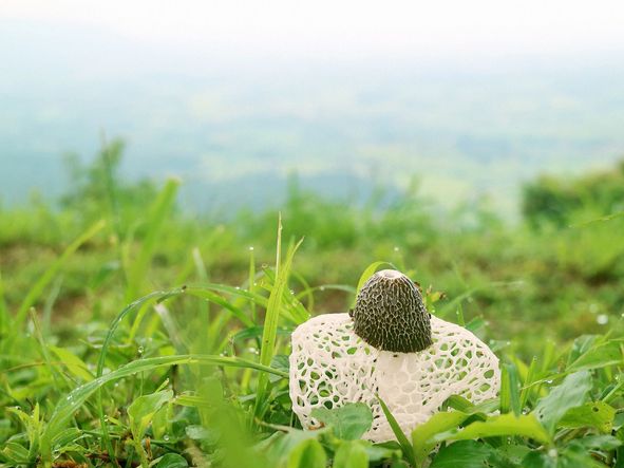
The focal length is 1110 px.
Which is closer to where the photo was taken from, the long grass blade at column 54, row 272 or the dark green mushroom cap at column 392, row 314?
dark green mushroom cap

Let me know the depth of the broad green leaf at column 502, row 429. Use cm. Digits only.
49.3

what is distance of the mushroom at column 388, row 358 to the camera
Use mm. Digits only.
561

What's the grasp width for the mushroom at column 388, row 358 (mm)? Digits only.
104

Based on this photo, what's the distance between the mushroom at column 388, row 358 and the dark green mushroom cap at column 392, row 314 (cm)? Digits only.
2.8

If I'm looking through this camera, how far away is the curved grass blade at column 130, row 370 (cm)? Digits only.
56.6

